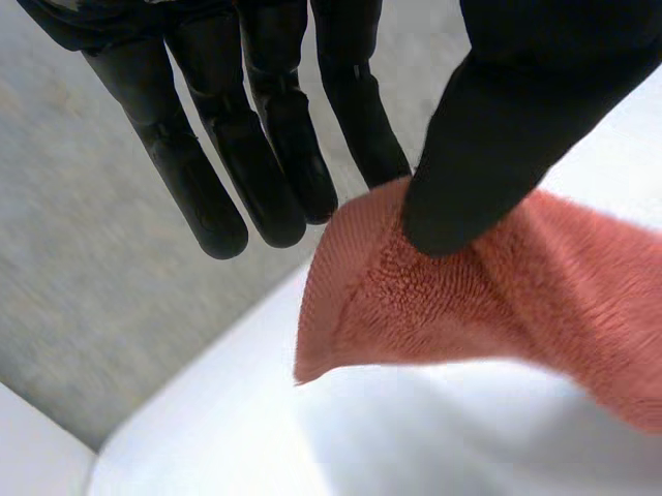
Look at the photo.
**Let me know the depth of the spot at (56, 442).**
21.8 in

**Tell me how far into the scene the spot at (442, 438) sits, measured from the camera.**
10.1 in

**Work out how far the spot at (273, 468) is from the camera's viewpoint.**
12.9 in

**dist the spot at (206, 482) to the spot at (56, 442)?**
12.8 in

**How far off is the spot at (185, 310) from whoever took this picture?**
25.0 in

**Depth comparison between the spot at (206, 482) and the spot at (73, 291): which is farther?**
the spot at (73, 291)

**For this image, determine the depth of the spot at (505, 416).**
9.6 in

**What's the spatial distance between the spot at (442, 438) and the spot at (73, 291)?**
21.5 in

